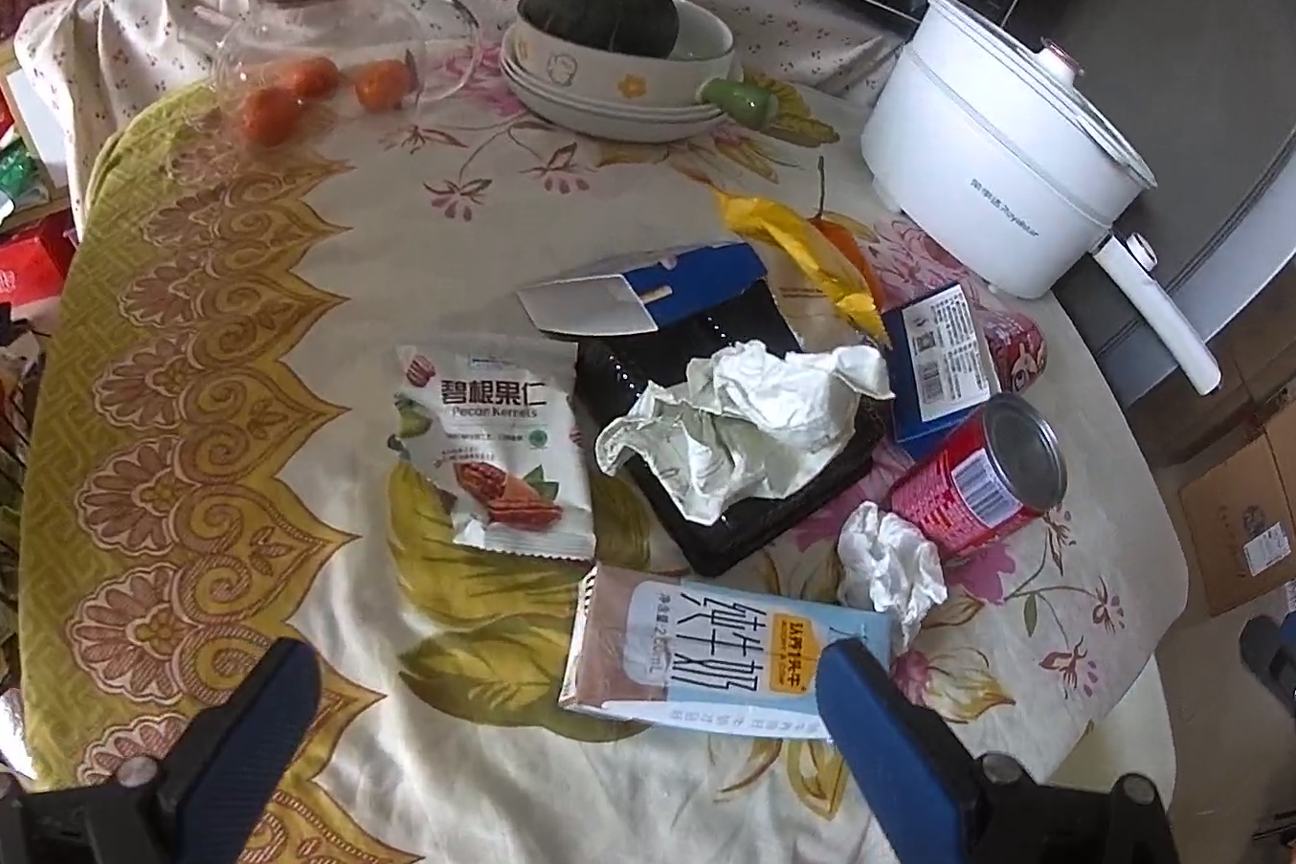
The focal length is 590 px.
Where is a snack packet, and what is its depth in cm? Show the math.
Pixel: (486, 418)
Endpoints: (408, 459), (579, 442)
Size in pixels = sqrt((579 - 408)**2 + (459 - 442)**2) = 172 px
Real size ~ 6.6 cm
Distance from the camera = focal length * real size / size in pixels = 590 * 6.6 / 172 = 22.6 cm
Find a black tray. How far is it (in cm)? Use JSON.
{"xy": [614, 370], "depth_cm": 23.5}
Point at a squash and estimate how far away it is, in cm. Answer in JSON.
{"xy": [614, 8], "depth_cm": 27.0}
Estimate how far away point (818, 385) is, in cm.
15.0
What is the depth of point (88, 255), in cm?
24.9
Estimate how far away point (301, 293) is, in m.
0.257
